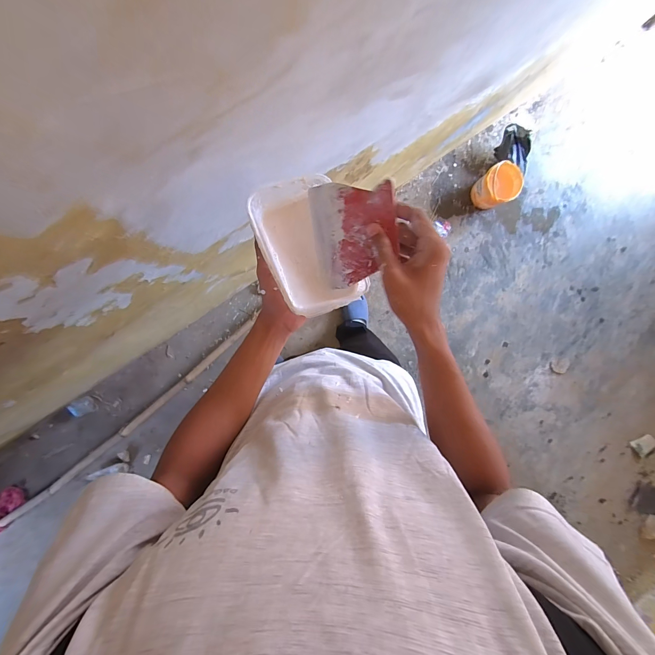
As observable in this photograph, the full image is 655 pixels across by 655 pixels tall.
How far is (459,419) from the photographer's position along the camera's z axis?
1.260 feet

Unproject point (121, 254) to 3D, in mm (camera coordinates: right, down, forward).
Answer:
(-317, -112, 481)

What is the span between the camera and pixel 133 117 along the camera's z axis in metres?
0.279

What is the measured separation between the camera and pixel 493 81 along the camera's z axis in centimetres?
85.5

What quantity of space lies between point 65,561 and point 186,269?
0.595m

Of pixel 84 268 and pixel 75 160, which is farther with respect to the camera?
pixel 84 268

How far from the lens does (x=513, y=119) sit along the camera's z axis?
1443 millimetres

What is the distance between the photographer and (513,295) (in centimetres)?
155.3

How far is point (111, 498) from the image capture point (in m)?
0.299

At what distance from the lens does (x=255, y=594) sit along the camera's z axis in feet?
0.583

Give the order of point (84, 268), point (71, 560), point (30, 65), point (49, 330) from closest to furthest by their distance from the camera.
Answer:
point (30, 65) → point (71, 560) → point (84, 268) → point (49, 330)

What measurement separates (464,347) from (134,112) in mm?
1586

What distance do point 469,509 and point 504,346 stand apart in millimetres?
1543

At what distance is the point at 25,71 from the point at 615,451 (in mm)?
2498

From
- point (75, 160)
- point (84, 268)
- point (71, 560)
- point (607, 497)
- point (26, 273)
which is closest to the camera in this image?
point (71, 560)

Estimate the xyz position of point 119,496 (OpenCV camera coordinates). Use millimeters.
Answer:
(-201, 163, 302)

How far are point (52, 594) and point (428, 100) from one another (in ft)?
3.022

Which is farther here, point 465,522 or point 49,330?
point 49,330

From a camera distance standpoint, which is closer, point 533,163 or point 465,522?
point 465,522

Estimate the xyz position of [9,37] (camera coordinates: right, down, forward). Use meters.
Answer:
(-0.200, -0.183, 0.197)

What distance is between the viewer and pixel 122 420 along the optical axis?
1.552 m

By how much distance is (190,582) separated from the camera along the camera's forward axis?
0.189m

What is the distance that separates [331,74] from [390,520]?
0.487 meters
